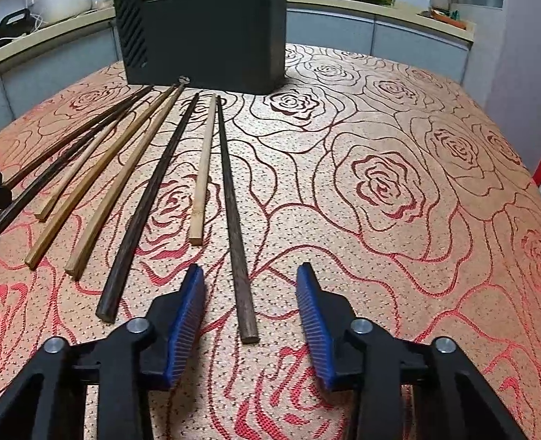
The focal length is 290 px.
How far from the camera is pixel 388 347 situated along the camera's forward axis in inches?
2.80

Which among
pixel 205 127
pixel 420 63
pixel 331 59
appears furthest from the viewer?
pixel 420 63

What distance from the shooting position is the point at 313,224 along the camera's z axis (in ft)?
0.52

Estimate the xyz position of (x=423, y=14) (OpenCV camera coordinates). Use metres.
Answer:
(0.639, -0.800, 0.811)

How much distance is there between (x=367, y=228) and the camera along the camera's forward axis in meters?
0.16

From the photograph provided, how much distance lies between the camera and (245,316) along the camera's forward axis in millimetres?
116

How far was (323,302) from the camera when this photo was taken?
3.81 inches

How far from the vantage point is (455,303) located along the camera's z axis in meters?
0.12

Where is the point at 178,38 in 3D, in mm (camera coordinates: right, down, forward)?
(-100, -202, 264)

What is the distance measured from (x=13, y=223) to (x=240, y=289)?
17.1cm

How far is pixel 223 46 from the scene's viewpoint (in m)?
0.26

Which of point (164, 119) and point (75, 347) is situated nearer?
point (75, 347)

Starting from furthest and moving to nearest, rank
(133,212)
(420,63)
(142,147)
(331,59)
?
(420,63) > (331,59) > (142,147) > (133,212)

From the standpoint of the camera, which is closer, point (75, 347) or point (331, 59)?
point (75, 347)

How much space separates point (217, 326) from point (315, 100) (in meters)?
0.25

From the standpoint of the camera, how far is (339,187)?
0.18m

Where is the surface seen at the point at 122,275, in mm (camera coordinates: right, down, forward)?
(-71, 28, 124)

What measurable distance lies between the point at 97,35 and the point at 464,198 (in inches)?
39.46

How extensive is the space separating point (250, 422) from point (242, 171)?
150 mm

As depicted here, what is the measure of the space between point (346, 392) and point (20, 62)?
0.88 metres

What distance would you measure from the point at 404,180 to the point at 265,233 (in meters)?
0.11

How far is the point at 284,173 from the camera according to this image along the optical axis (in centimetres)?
19.1

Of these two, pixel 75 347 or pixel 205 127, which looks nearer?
pixel 75 347
